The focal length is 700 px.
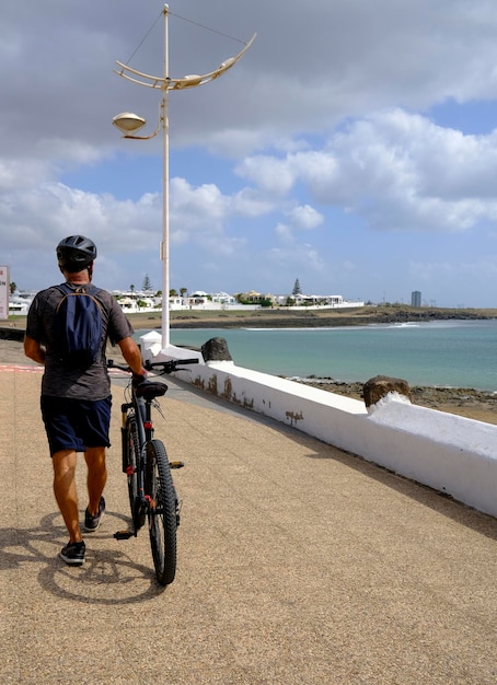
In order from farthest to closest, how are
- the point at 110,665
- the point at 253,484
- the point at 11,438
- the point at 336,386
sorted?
1. the point at 336,386
2. the point at 11,438
3. the point at 253,484
4. the point at 110,665

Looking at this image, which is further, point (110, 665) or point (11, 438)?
point (11, 438)

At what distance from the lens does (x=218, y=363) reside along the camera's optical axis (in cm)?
1311

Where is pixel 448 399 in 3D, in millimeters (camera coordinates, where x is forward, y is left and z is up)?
(24062, -6868, -1976)

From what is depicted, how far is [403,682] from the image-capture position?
2844 millimetres

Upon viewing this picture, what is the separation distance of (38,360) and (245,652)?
6.48ft

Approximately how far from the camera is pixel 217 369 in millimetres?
12820

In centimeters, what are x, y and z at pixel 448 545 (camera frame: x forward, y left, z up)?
(468, -133, -136)

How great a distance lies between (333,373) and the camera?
37.4 meters

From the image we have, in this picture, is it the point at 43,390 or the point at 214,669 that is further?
the point at 43,390

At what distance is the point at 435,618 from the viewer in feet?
11.4

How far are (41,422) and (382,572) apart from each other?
5664mm

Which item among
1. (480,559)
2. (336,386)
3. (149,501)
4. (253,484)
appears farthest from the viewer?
(336,386)

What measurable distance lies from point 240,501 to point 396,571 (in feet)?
5.53

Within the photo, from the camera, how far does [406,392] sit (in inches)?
286

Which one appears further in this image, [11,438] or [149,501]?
[11,438]

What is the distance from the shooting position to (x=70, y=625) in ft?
10.5

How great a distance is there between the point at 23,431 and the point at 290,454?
305cm

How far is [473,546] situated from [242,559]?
1.63 m

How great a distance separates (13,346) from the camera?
22375mm

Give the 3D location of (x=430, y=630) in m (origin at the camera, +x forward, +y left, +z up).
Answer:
(3.33, -0.87, -1.37)

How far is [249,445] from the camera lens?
25.9ft

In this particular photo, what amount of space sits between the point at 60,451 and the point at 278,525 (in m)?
1.77
